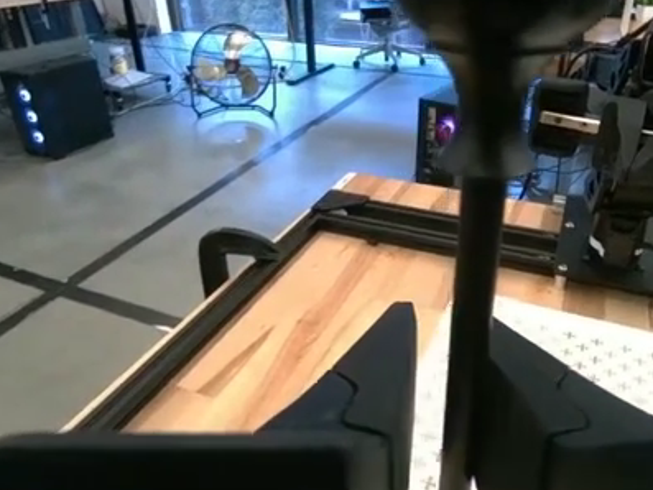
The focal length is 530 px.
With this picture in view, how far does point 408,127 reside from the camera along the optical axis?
3.915 m

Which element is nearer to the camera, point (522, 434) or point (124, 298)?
point (522, 434)

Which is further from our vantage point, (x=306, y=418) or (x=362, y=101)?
(x=362, y=101)

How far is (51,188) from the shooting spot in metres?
3.173

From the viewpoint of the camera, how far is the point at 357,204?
2.521 ft

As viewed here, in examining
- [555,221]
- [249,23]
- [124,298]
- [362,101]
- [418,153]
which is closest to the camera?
[555,221]

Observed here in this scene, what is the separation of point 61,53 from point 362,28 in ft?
8.638

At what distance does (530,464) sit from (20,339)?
2271mm

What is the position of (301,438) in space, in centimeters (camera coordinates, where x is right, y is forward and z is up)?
(-0.2, 3.6, -1.3)

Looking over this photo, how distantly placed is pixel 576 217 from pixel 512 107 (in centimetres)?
66.1

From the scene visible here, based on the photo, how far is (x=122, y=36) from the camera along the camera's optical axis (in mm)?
5049

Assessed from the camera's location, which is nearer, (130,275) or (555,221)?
(555,221)

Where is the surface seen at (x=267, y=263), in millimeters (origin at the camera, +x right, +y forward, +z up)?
(-69, 652, -23)

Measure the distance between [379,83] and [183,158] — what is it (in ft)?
7.462

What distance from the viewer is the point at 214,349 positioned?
542 mm

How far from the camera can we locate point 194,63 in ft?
14.285

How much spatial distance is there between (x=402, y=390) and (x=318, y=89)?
503.0cm

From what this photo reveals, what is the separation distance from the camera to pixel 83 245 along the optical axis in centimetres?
259.9

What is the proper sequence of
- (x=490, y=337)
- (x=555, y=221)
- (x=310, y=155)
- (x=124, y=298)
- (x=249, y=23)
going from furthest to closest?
1. (x=249, y=23)
2. (x=310, y=155)
3. (x=124, y=298)
4. (x=555, y=221)
5. (x=490, y=337)

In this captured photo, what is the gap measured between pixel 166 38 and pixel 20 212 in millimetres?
3089

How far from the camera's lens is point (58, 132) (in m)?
3.519

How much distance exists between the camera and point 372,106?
438.7 cm

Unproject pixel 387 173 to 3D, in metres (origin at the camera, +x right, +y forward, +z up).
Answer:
(0.375, 3.215, 0.434)
